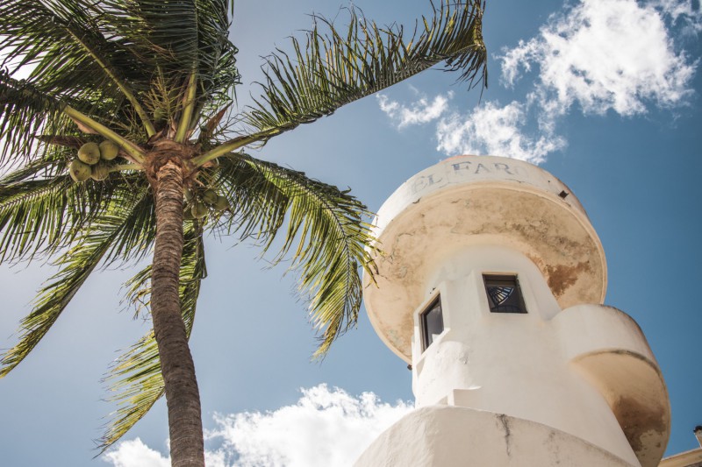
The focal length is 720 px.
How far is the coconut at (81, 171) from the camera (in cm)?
796.9
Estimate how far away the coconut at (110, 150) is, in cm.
814.1
